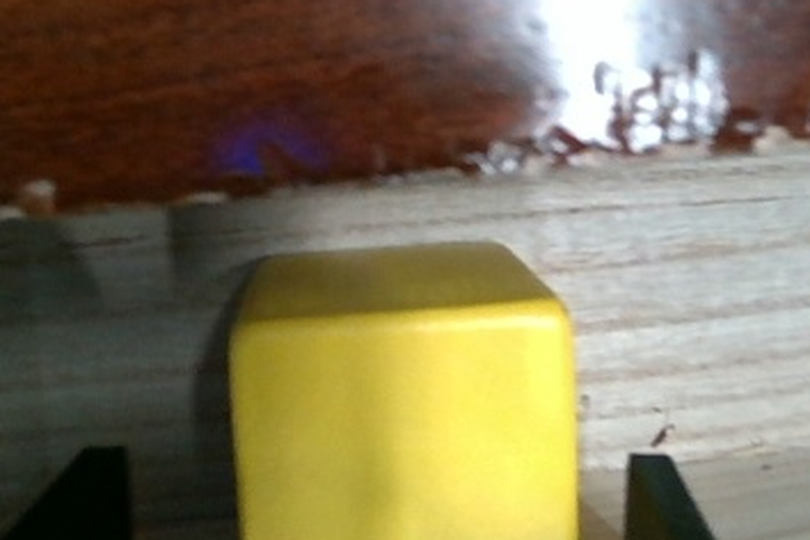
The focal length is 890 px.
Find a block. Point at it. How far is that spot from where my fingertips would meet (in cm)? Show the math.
Where the fingertips would meet: pixel (386, 479), depth ≈ 16.4 cm
Block: pixel (401, 376), depth ≈ 12.8 cm
Ahead = object depth - fingertip depth = 12.8 - 16.4 = -3.6 cm
Right of the fingertips ≈ 0.5 cm
Down from the fingertips ≈ -2.8 cm
Distance = √(ahead² + right² + down²) = √((-3.6)² + 0.5² + (-2.8)²) = 4.6 cm
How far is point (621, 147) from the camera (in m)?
0.091
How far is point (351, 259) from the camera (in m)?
0.165
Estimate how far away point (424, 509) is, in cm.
12.9
